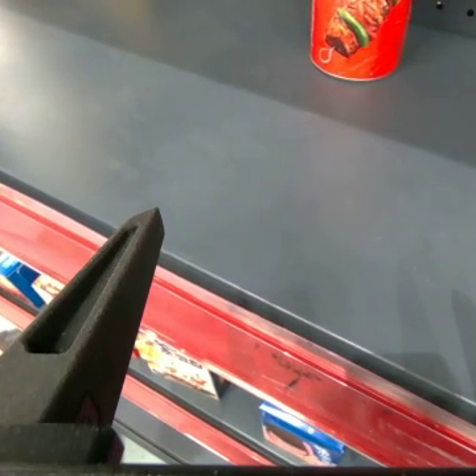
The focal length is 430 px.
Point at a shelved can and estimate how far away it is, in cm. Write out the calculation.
Position in the image: (360, 27)
Edge pixels: (311, 40), (403, 40)
Size in pixels = 403 - 311 = 92 px
Actual size ≈ 6.6 cm
Depth = focal length * actual size / size in pixels = 430 * 6.6 / 92 = 30.8 cm
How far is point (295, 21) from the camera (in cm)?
36.2
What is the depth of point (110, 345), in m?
0.089
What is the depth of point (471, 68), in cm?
31.8
